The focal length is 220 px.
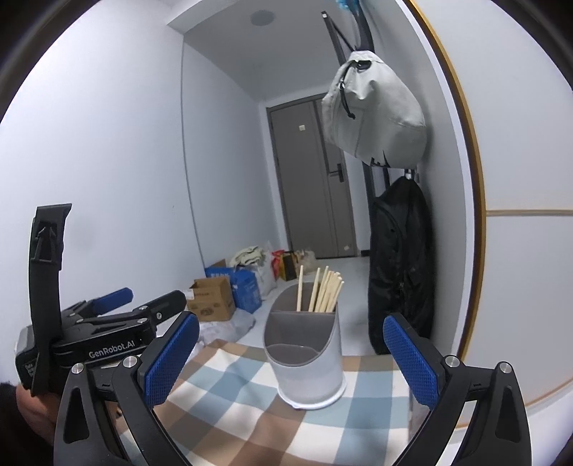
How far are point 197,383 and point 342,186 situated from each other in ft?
7.85

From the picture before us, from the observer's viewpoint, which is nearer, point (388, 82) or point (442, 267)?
point (388, 82)

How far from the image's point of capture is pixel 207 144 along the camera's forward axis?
155.0 cm

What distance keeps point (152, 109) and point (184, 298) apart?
1.48m

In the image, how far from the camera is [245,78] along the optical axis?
81.60 inches

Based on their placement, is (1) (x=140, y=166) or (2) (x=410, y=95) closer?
(2) (x=410, y=95)

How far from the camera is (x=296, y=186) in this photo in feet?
8.51

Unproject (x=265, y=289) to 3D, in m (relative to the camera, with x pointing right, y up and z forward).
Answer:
(-0.214, -0.319, 1.738)

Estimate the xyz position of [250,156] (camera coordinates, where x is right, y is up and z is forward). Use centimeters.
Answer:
(-45.1, 98.2, 218.5)

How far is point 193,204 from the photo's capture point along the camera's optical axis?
55.46 inches

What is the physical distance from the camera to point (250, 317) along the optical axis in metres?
1.34

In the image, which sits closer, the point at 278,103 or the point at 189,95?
the point at 189,95

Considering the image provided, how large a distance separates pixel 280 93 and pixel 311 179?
49.22 inches

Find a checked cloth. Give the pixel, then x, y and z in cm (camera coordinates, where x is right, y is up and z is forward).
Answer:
[250, 404], at (-6.9, -25.6, 29.4)

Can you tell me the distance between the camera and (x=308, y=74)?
7.019 feet

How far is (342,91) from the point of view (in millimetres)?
319

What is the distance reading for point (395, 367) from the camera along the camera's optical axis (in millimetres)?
318

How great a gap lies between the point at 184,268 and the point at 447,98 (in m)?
1.45
